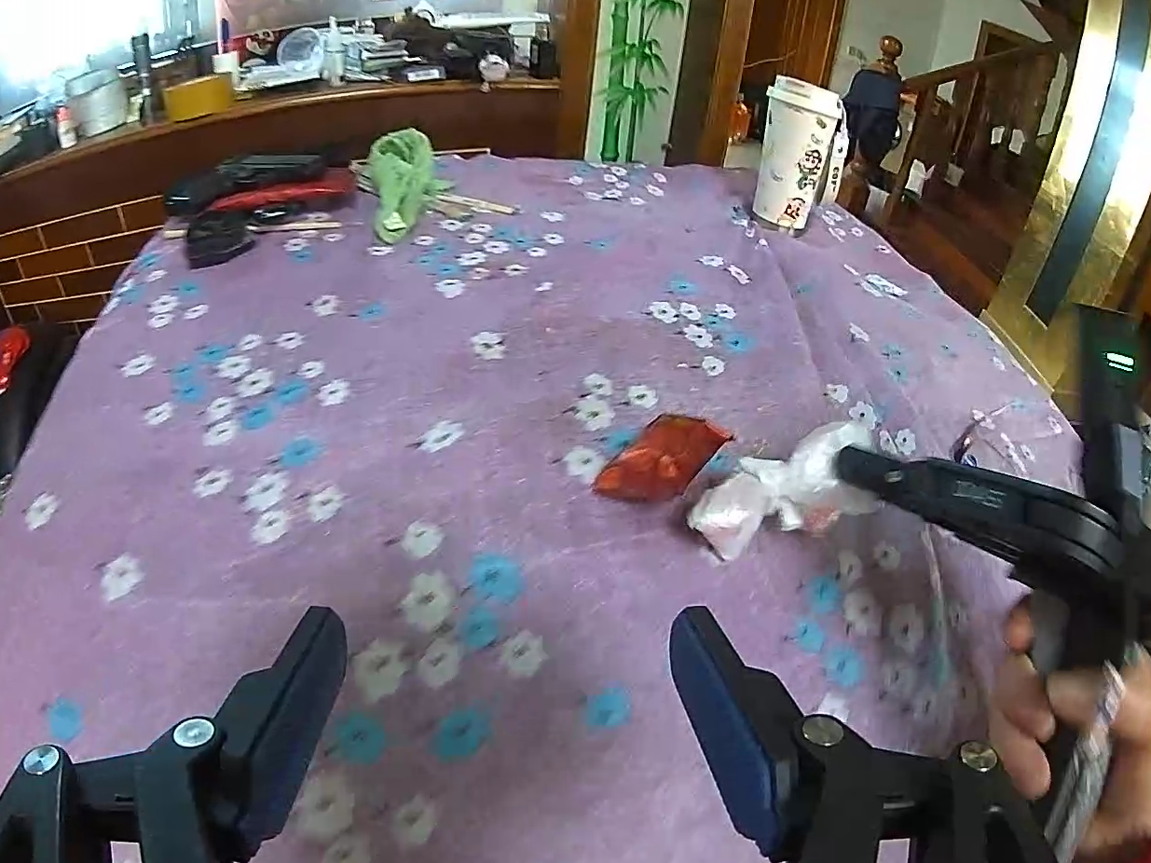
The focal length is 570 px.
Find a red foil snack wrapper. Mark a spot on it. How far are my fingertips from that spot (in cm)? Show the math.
Where the fingertips would meet: pixel (507, 614), depth: about 13.1 cm
Red foil snack wrapper: pixel (654, 470), depth: about 27.4 cm
Ahead = object depth - fingertip depth = 27.4 - 13.1 = 14.3 cm
Right of the fingertips: about 7.2 cm
Down from the fingertips: about -3.2 cm
Distance = sqrt(ahead^2 + right^2 + down^2) = sqrt(14.3^2 + 7.2^2 + (-3.2)^2) = 16.3 cm
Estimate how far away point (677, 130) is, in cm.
89.3
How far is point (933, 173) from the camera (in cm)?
220.3
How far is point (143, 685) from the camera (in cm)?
20.2
